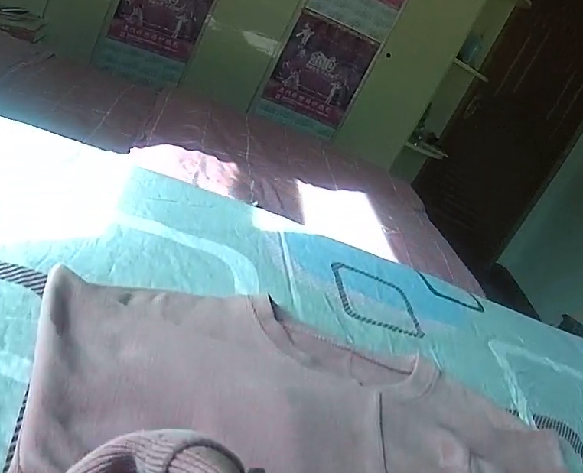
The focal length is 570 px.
### What's the range from the camera to pixel column 352, row 393?
Approximately 45 cm

### How much distance lies between pixel column 486, row 185 and pixel column 561, row 37, point to point?
Approximately 110 cm

### From the camera's point of view, is the pink ribbed sweater at pixel column 214, row 383 or pixel column 499, row 168 farther away?
Pixel column 499, row 168

